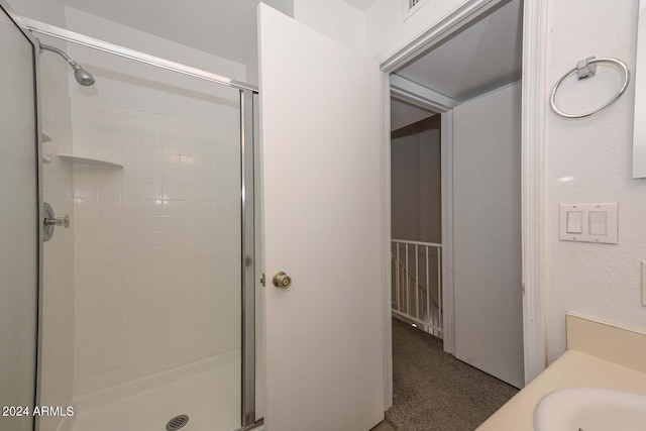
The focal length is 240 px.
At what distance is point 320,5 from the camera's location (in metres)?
1.23

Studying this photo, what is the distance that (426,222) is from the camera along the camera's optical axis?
320 cm

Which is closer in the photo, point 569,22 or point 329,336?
point 569,22

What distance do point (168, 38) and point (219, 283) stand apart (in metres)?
1.73

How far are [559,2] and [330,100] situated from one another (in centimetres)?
79

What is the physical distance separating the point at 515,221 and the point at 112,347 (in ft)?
8.87

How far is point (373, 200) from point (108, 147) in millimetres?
1636

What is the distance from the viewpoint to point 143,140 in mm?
1570

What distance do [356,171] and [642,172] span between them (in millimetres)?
877

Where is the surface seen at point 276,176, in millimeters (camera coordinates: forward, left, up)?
(938, 185, 155)

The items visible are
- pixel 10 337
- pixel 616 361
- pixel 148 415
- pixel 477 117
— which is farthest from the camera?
pixel 477 117

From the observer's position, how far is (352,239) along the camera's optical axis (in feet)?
3.88

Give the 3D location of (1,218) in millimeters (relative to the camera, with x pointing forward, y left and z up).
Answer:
(763, 1030, -10)

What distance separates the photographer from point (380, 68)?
133 centimetres

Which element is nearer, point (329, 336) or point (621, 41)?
point (621, 41)

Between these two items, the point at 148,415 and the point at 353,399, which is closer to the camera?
the point at 353,399

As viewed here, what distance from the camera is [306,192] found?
1020 millimetres

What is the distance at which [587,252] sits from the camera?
68cm

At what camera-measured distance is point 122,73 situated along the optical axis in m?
1.49

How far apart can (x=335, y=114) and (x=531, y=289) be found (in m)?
1.01

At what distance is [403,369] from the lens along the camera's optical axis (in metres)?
1.81

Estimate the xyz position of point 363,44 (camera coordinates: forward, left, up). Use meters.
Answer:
(1.42, -0.24, 1.02)

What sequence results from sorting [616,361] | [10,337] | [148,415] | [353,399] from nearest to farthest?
1. [616,361]
2. [10,337]
3. [353,399]
4. [148,415]
